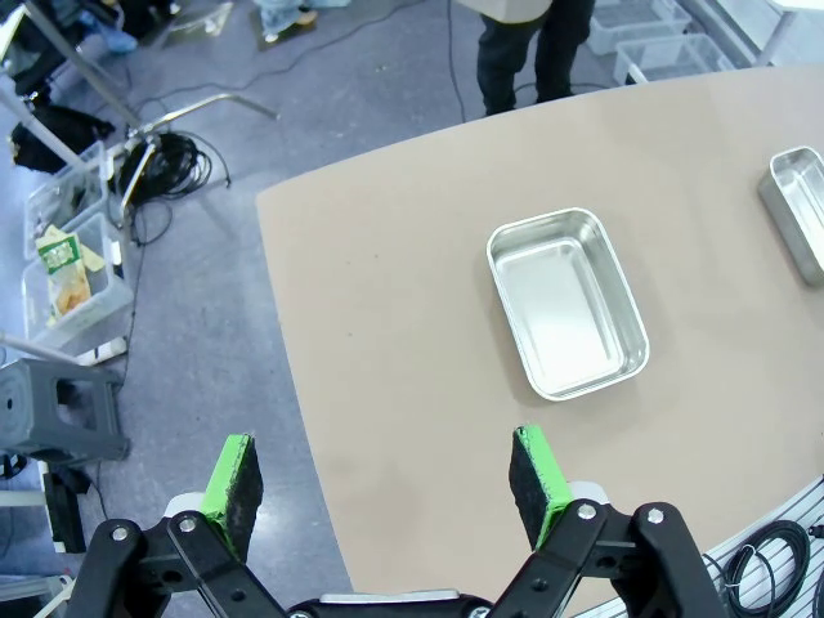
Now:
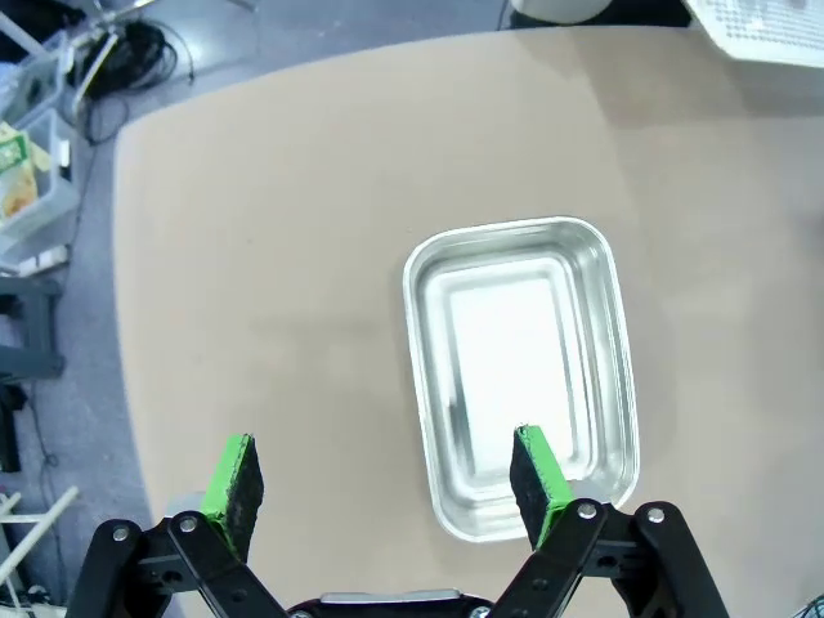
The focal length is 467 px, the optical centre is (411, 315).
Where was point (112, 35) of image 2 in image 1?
[150, 144]
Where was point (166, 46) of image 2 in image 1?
[200, 155]
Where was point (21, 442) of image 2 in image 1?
[86, 523]
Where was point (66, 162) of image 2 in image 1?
[118, 261]
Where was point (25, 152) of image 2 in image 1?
[76, 252]
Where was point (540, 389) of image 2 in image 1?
[575, 320]
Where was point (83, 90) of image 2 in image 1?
[127, 196]
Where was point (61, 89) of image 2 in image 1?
[105, 195]
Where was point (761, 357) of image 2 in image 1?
[718, 283]
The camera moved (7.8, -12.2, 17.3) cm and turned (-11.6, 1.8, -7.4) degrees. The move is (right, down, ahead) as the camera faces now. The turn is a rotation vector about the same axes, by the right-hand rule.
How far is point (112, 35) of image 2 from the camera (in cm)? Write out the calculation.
Same point in image 1: (150, 144)
Lens distortion: too large to triangulate
Depth ≈ 119.4 cm
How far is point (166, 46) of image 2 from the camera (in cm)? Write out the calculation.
Same point in image 1: (200, 155)
Lens distortion: too large to triangulate
Depth ≈ 130.5 cm
